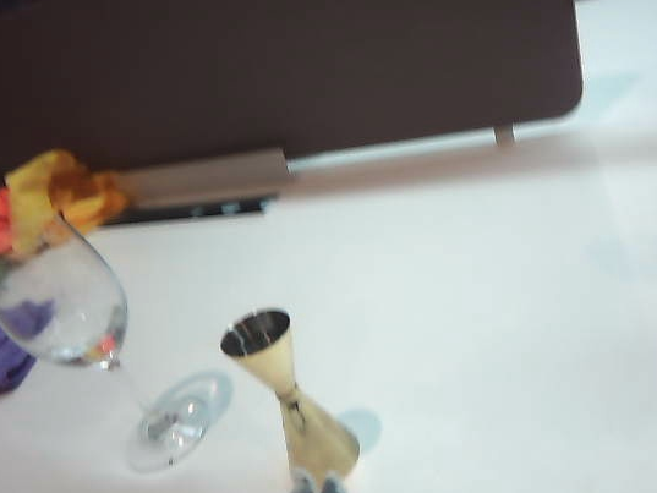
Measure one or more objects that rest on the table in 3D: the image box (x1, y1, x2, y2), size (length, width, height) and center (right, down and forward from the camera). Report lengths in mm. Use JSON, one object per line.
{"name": "gold metal jigger", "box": [220, 310, 360, 489], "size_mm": [44, 39, 118], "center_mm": [-20, 102, 358]}

